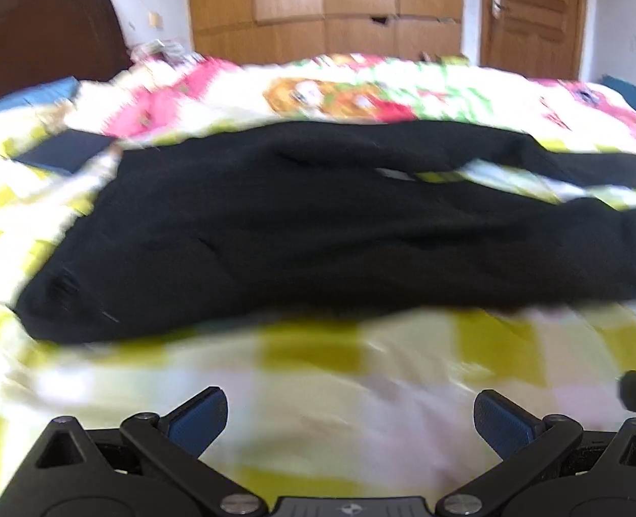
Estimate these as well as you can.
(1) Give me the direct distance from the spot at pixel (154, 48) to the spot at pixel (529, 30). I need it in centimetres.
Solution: roughly 245 cm
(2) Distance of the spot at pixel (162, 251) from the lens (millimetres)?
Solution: Depth: 296 mm.
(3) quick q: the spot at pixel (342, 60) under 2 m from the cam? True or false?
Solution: true
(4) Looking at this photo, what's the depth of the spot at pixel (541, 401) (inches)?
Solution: The camera is 6 in from the spot at pixel (541, 401).
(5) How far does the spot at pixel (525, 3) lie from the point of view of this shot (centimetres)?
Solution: Its depth is about 195 cm.
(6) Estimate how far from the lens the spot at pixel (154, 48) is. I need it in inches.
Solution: That's 51 in.
